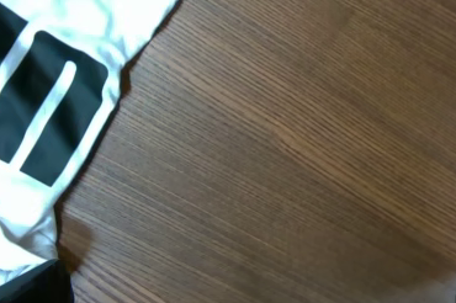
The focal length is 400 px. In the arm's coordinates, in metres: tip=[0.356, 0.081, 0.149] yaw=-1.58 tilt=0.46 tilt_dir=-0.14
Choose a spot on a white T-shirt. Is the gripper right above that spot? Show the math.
White T-shirt: at (22, 0)
Spot straight below the gripper: (250, 192)
Gap right in the picture ≈ -0.130 m
Gap up in the picture ≈ 0.111 m
Picture right, in the arm's axes = (cos(yaw), sin(yaw)) = (cos(-1.58), sin(-1.58)) = (-0.009, -1.000)
Picture up, in the arm's axes = (-sin(yaw), cos(yaw)) = (1.000, -0.009)
Move = gap right × picture right + gap up × picture up = -0.130 × (-0.009, -1.000) + 0.111 × (1.000, -0.009) = (0.112, 0.129) m
Goal = tip + move = (0.356, 0.081) + (0.112, 0.129) = (0.468, 0.210) m
Length of the move = √(0.112² + 0.129²) = 0.171 m
Lined up (within 0.02 m)? 0.171 ≥ 0.02, so no
